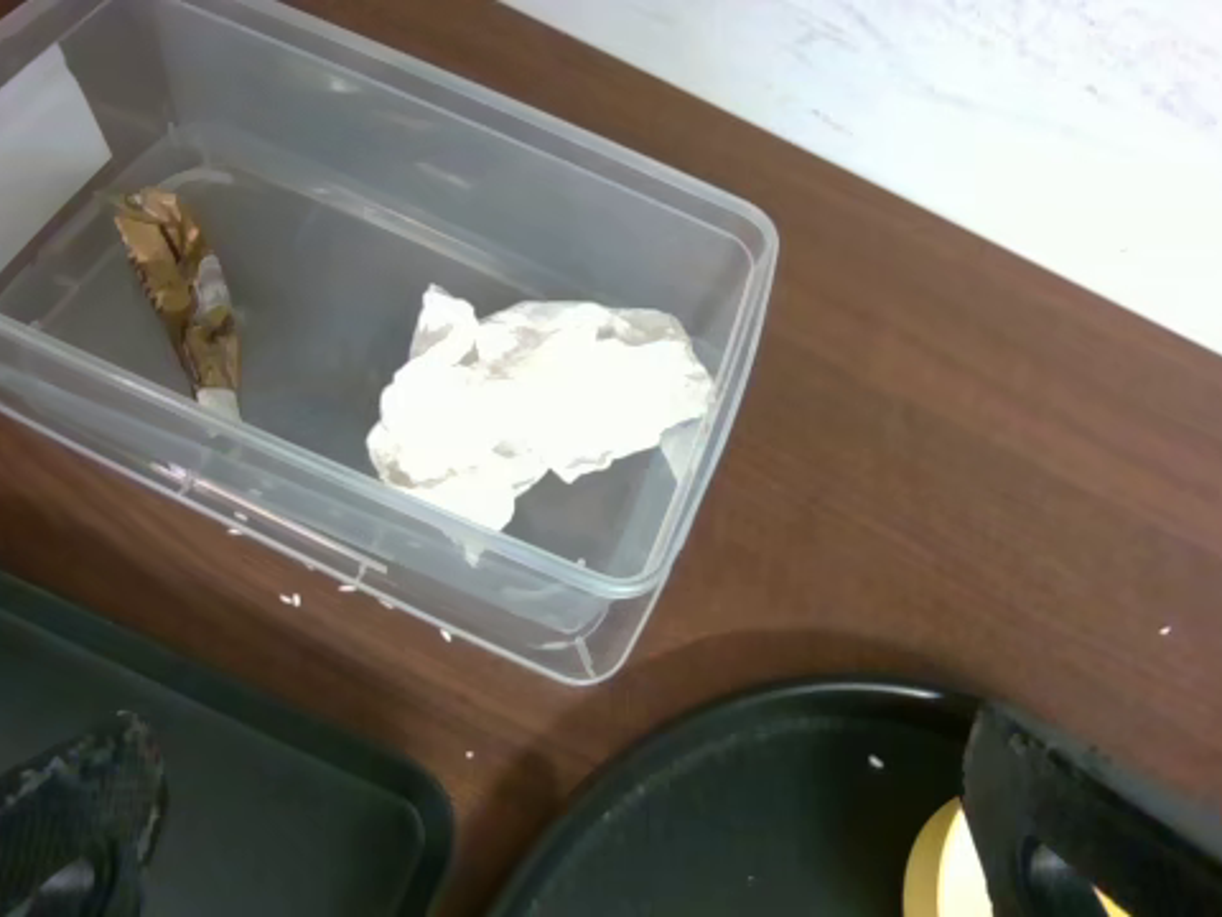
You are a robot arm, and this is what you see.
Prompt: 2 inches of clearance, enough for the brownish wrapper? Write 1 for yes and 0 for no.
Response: 1

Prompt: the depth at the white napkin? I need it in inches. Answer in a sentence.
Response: The distance between the lens and the white napkin is 13.8 inches.

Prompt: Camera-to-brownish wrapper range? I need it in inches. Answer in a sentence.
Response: By my estimate, the brownish wrapper is 15.0 inches from the camera.

